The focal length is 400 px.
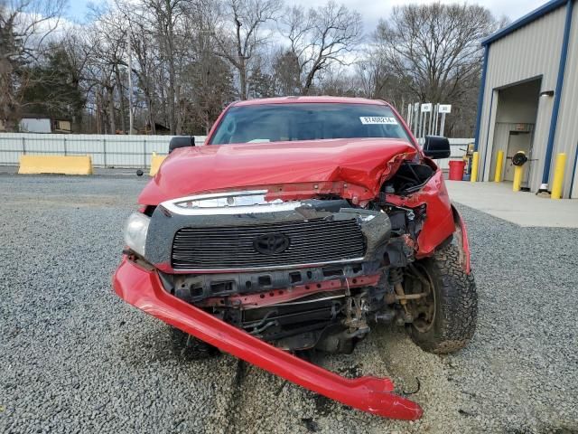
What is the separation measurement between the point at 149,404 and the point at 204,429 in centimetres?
41

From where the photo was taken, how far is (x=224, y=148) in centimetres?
266

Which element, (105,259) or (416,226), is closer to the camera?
(416,226)

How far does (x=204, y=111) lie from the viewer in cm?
3922

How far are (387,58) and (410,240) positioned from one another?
147ft

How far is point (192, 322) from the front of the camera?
193cm

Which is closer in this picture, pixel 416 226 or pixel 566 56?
pixel 416 226

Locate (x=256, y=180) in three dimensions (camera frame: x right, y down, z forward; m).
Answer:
(-0.16, -0.19, 2.05)

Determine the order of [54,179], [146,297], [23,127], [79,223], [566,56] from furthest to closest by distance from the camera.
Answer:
1. [23,127]
2. [54,179]
3. [566,56]
4. [79,223]
5. [146,297]

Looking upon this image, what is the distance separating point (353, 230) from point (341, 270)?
0.75ft

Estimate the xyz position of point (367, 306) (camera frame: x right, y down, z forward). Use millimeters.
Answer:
(439, 505, 2268)

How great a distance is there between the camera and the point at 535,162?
12172 millimetres

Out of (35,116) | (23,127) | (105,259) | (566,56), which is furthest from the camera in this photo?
(35,116)

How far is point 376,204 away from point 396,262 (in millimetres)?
345

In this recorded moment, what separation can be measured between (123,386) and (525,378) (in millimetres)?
2520

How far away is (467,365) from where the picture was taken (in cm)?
271

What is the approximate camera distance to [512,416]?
222cm

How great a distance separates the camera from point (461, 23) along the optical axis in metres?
40.3

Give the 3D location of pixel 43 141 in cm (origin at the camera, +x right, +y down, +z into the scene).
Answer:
(-1411, -434, 2322)

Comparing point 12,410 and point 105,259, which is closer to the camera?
point 12,410

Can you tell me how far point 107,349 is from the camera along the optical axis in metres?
2.91

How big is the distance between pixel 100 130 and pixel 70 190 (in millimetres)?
44190

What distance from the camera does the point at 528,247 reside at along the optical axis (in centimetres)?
578
